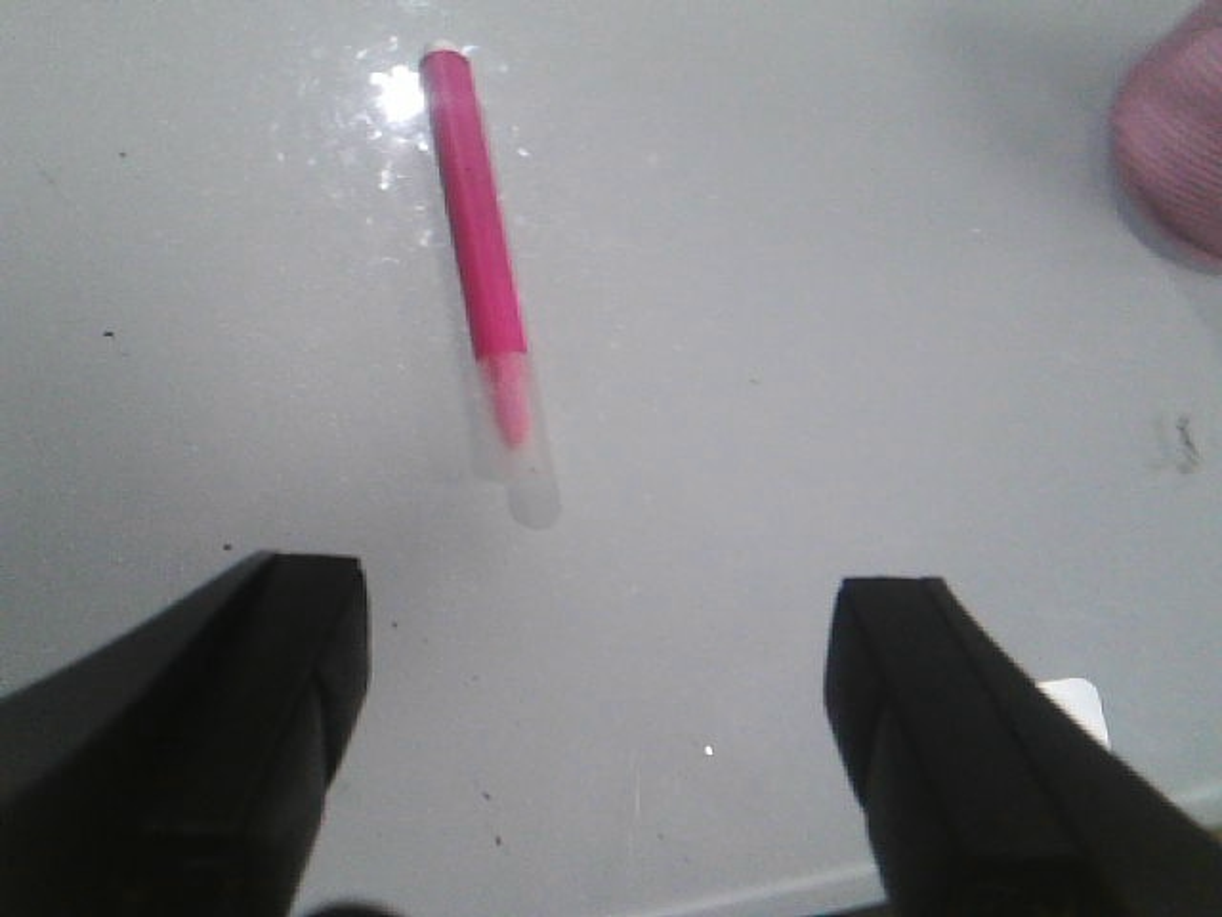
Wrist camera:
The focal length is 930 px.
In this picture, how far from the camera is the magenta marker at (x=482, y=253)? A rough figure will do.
approx. 11 inches
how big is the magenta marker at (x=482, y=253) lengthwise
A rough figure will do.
approx. 6 inches
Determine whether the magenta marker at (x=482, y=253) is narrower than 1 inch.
yes
